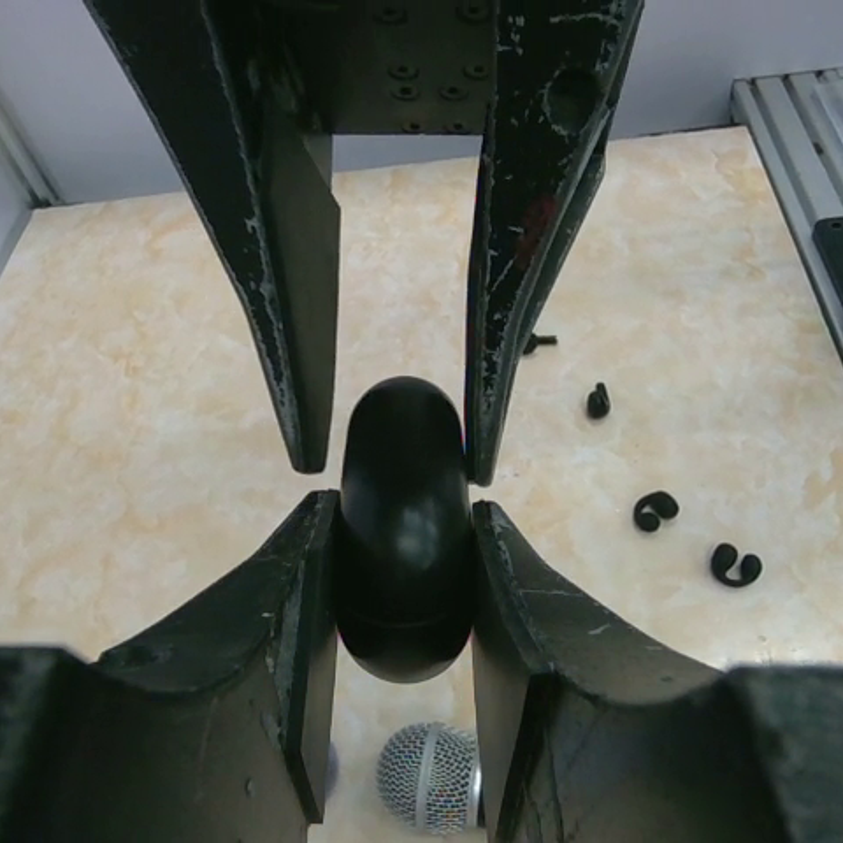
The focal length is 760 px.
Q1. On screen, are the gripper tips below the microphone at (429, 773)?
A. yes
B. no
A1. B. no

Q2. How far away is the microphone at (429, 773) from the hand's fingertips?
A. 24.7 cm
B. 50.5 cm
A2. A. 24.7 cm

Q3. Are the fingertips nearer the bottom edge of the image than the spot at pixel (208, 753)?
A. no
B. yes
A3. A. no

